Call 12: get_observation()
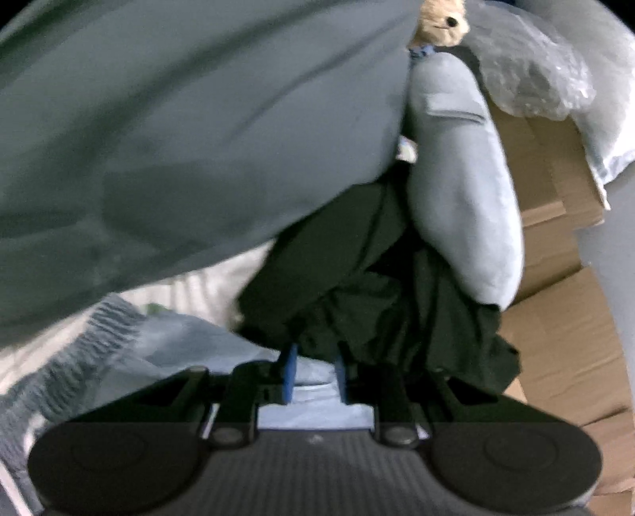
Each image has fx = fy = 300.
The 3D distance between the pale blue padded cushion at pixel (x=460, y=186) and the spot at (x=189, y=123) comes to 19.6 cm.
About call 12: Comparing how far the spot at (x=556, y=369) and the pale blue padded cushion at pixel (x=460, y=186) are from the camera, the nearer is the pale blue padded cushion at pixel (x=460, y=186).
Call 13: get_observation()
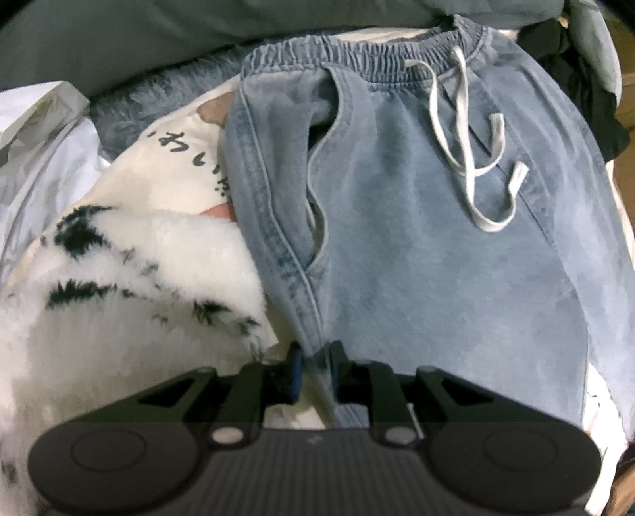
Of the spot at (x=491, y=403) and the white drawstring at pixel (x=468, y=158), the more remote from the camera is the white drawstring at pixel (x=468, y=158).
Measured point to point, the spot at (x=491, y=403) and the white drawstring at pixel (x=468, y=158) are 19.9 cm apart.
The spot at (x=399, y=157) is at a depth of 19.0 cm.
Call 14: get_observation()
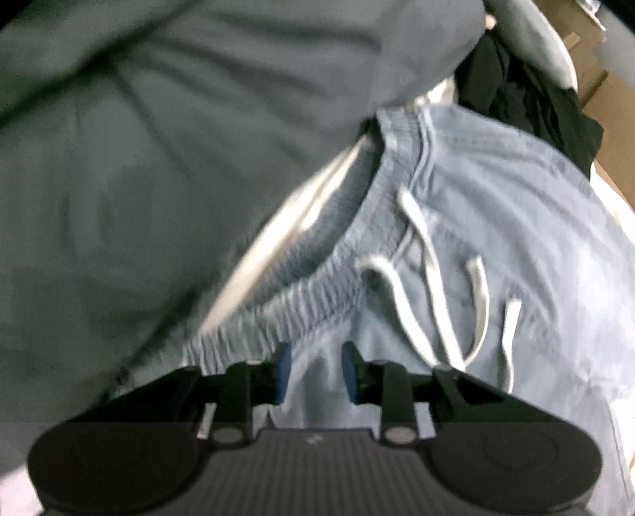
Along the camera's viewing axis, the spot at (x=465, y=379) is 8.3 cm out.
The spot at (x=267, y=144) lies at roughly 16.0 cm from the camera.
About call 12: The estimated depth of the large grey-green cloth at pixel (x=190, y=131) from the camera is 13.5 cm.
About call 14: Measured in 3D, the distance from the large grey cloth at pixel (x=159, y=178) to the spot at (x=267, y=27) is 9.6 cm.
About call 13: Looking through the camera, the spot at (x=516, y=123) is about 22.8 cm away.
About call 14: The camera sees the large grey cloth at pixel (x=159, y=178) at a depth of 12.0 cm.
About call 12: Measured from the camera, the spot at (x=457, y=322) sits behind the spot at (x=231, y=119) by 10.6 cm.
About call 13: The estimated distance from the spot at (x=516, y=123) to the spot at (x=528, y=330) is 20.8 cm.
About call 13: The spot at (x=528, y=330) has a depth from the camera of 20.5 cm.
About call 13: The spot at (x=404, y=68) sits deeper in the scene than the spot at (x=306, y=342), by 5.1 cm.
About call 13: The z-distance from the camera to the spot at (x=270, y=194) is 14.7 cm.
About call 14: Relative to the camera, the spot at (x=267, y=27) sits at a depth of 11.1 cm.
